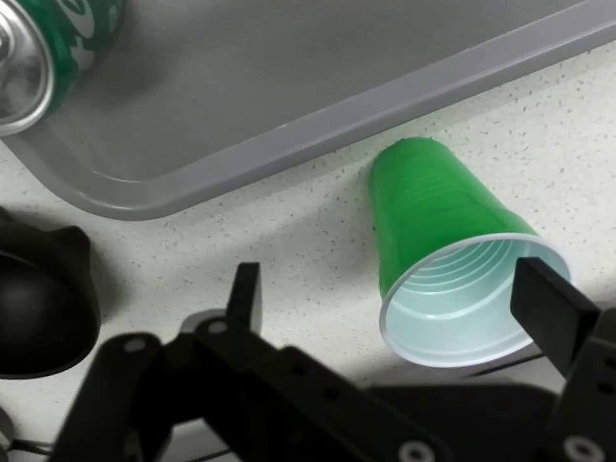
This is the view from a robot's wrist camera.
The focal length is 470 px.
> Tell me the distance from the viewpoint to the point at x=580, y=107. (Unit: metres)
0.295m
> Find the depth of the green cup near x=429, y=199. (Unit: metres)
0.236m
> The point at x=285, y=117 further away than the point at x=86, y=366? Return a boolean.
false
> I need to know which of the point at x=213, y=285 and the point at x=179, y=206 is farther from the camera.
the point at x=213, y=285
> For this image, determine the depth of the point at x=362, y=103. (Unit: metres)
0.271m
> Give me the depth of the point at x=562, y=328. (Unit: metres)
0.132m
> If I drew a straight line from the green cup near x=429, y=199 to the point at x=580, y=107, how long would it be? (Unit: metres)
0.138m
